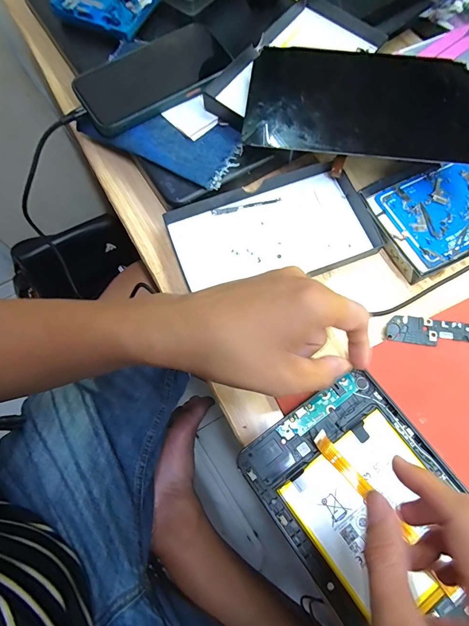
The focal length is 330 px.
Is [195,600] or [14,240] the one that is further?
[14,240]

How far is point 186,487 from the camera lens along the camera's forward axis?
0.472m

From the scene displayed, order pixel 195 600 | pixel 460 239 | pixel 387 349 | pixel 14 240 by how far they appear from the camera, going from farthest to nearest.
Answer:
1. pixel 14 240
2. pixel 195 600
3. pixel 460 239
4. pixel 387 349

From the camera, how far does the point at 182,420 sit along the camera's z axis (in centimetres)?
50.3

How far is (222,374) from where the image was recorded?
179 mm

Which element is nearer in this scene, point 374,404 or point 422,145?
point 374,404

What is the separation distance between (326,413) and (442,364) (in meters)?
0.106

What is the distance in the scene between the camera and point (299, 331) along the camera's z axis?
0.176m

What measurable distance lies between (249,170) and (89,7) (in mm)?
245

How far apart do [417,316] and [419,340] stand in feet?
0.072

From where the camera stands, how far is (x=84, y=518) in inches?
14.31

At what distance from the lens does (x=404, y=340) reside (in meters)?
0.261

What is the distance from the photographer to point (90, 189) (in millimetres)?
827

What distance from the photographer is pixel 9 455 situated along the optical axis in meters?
0.414

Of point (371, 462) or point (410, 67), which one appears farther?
point (410, 67)

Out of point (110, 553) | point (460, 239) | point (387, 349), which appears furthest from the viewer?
point (110, 553)

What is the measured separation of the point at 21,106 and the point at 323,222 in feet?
1.994

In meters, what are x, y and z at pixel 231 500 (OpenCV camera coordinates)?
(-0.006, 0.524, 0.871)

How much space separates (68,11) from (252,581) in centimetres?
68.8

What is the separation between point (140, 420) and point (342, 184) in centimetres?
36.1

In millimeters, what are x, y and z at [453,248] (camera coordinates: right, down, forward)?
(200, -57, 289)

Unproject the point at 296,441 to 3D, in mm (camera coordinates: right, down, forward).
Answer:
(47, 98, 237)

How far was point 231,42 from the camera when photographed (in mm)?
384
